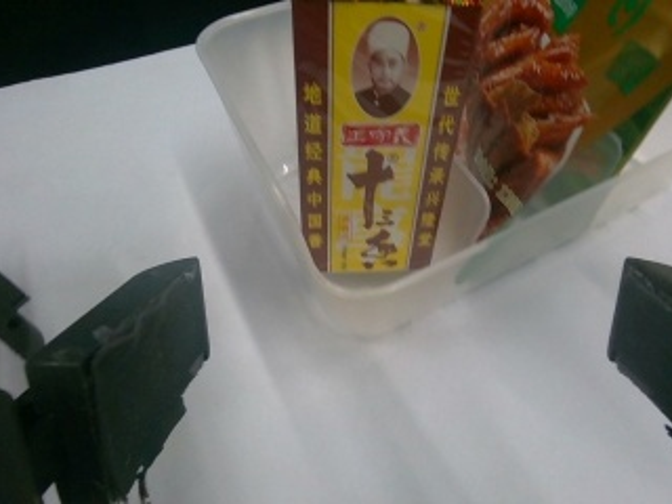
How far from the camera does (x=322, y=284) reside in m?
0.166

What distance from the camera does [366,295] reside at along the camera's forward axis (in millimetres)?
164

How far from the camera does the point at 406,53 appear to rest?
144 mm

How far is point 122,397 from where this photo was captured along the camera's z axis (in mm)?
66

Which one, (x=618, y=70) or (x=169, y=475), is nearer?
(x=618, y=70)

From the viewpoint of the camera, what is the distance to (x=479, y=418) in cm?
18.2

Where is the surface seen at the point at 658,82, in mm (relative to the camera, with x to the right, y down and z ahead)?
(100, -52, 133)

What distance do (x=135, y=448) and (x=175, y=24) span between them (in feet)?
4.027

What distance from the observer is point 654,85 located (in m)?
0.134

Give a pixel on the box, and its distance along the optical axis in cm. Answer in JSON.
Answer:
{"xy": [370, 135], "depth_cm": 16.3}

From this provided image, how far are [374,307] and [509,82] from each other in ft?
0.361

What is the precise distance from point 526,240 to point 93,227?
9.15 inches

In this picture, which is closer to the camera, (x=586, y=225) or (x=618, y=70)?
(x=618, y=70)

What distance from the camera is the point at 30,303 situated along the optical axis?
0.783 ft

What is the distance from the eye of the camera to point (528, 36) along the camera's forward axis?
18.0 cm

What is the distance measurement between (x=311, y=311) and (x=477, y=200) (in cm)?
9.4

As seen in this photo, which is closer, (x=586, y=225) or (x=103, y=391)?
(x=103, y=391)

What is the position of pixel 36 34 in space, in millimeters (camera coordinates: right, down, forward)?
(-622, -455, 994)
